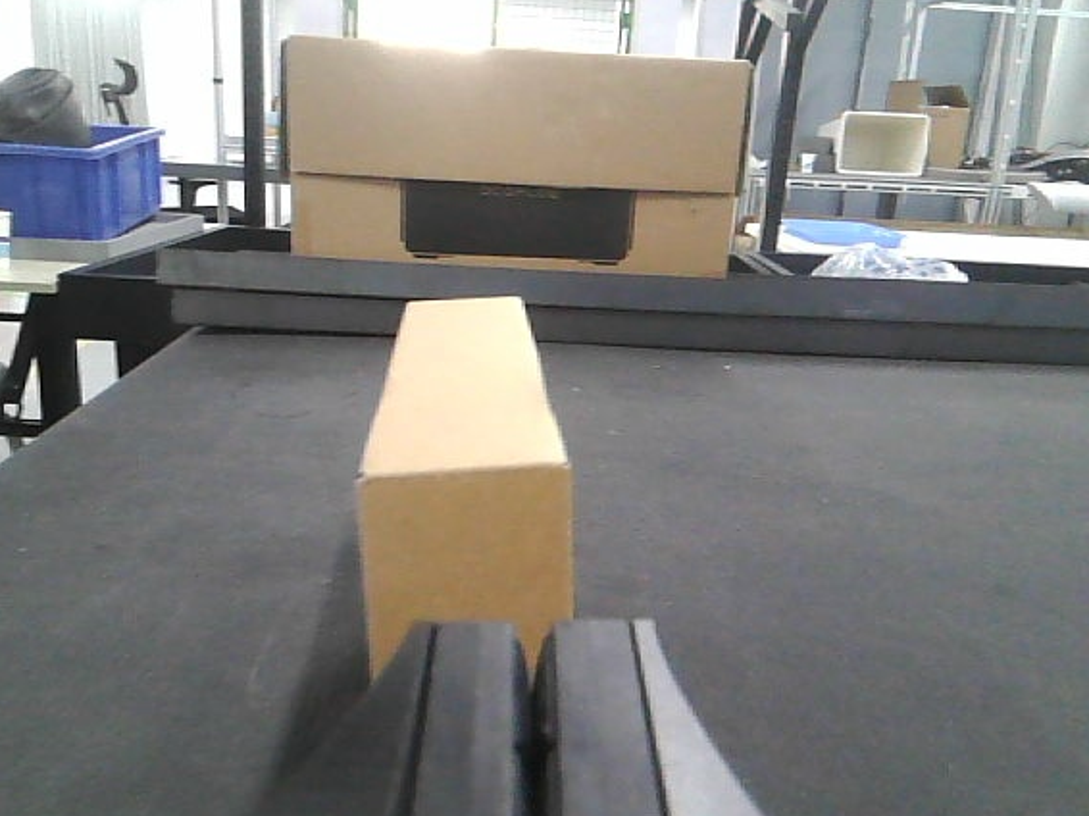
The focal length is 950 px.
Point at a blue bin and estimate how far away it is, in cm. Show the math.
Location: (64, 193)
Endpoints: (41, 147), (41, 237)
Size in pixels = 237 - 147 = 90 px
Actual size ≈ 14.9 cm
Depth = focal length × actual size / size in pixels = 950 × 14.9 / 90 = 157.3 cm
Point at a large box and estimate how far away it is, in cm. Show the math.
Location: (466, 472)
Endpoints: (359, 488), (570, 480)
Size in pixels = √((570 - 359)² + (488 - 480)²) = 211 px
Actual size ≈ 5.4 cm
Depth = focal length × actual size / size in pixels = 950 × 5.4 / 211 = 24.3 cm
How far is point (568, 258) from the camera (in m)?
1.028
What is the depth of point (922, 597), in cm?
52.0
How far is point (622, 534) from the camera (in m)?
0.577
